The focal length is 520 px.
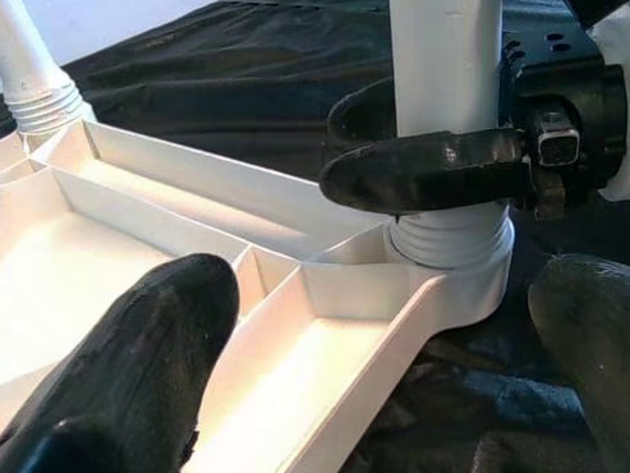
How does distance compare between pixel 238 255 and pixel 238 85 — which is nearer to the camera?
pixel 238 255

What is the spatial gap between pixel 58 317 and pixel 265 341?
0.14 metres

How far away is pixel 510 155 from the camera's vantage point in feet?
0.56

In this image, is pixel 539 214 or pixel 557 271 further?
pixel 539 214

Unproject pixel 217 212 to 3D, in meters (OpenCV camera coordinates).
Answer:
(-0.066, -0.016, 0.353)

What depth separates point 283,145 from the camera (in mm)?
425

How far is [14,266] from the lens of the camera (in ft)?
1.09

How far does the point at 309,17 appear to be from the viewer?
0.66 meters

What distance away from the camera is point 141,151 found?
1.307 feet

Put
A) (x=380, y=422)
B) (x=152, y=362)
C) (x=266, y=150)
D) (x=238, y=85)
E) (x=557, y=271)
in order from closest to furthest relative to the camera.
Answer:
(x=152, y=362), (x=557, y=271), (x=380, y=422), (x=266, y=150), (x=238, y=85)

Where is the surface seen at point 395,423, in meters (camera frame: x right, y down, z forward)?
(0.033, 0.076, 0.207)

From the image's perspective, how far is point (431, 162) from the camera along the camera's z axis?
0.17 m

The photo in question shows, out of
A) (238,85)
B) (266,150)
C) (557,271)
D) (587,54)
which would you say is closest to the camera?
(557,271)

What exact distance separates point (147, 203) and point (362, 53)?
0.31 meters

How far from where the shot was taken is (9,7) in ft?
1.24

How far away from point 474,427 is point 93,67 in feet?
2.07

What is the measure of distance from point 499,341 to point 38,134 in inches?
14.97

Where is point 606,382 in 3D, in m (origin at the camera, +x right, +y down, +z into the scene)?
(0.046, 0.023, 0.079)

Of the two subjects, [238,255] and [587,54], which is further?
[238,255]

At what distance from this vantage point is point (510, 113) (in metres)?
0.18

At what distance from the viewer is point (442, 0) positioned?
160mm

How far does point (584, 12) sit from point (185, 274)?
0.480 ft

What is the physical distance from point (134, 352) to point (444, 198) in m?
0.13
